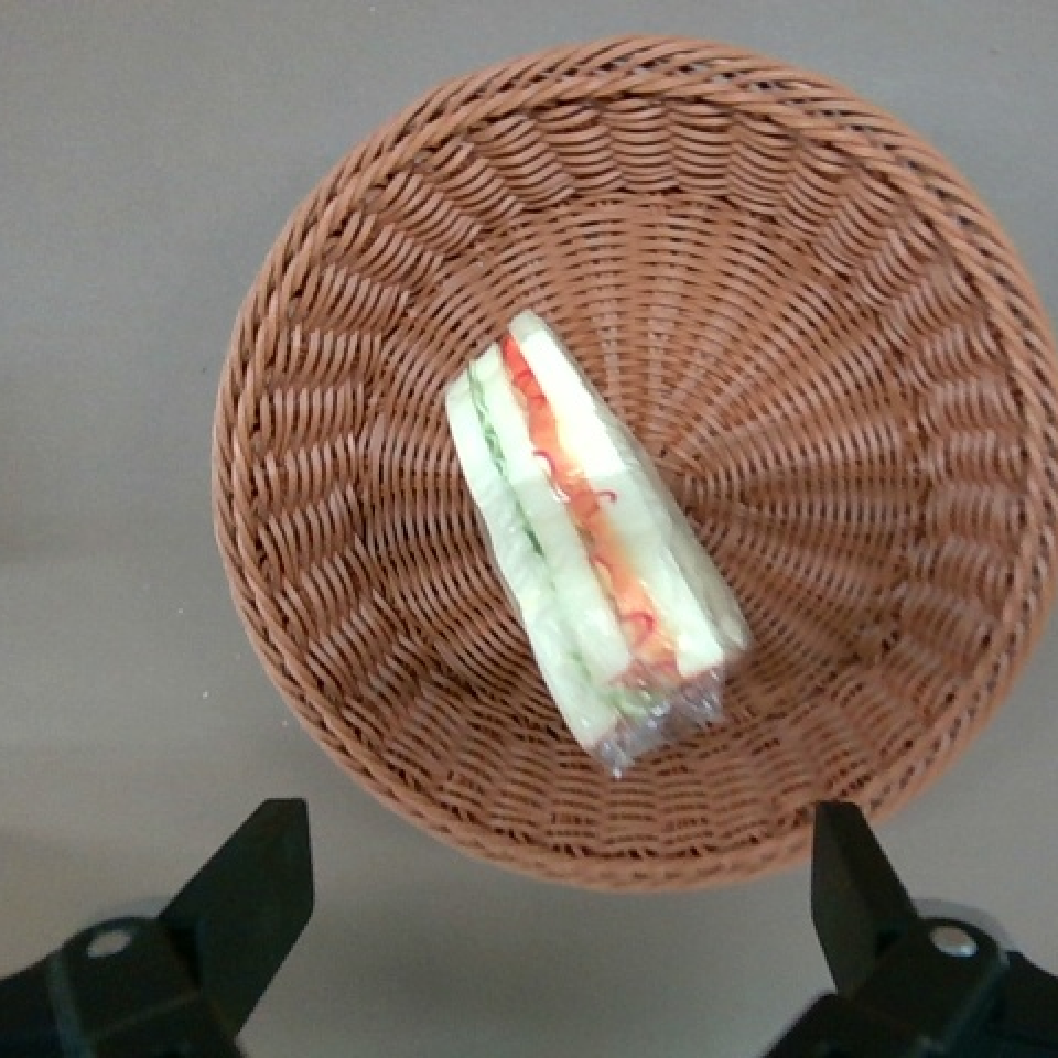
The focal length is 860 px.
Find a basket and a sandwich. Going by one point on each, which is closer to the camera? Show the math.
Basket: pixel (893, 329), depth: about 31.3 cm
Sandwich: pixel (594, 549), depth: about 24.8 cm
Depths: 24.8 < 31.3
Closer: sandwich
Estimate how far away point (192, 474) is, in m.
0.350
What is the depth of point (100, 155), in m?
0.323
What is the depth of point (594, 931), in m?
0.393
